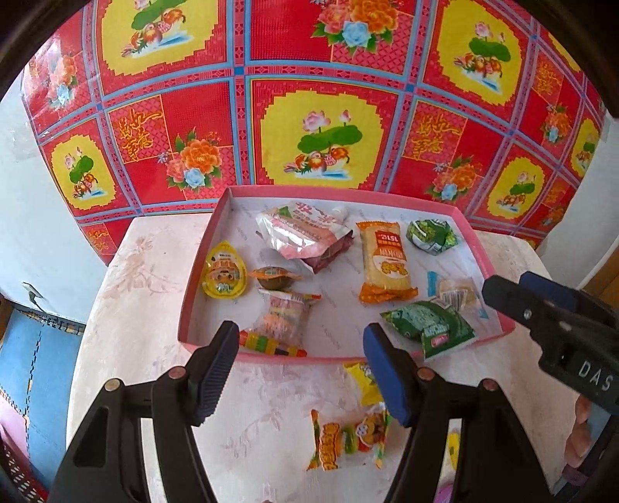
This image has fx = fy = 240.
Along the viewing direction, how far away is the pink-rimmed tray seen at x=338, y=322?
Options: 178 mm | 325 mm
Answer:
178 mm
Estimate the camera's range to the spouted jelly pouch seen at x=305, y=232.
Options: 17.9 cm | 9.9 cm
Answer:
17.9 cm
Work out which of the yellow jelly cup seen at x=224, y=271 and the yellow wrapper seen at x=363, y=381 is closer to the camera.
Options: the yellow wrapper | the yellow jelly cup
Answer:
the yellow wrapper
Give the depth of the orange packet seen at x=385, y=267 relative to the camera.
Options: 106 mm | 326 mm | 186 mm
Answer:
186 mm
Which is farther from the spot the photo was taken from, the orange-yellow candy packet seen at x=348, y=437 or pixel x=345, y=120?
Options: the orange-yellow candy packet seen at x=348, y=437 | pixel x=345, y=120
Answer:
pixel x=345, y=120
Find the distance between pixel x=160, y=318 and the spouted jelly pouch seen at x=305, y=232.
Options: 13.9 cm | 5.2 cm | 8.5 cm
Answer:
13.9 cm
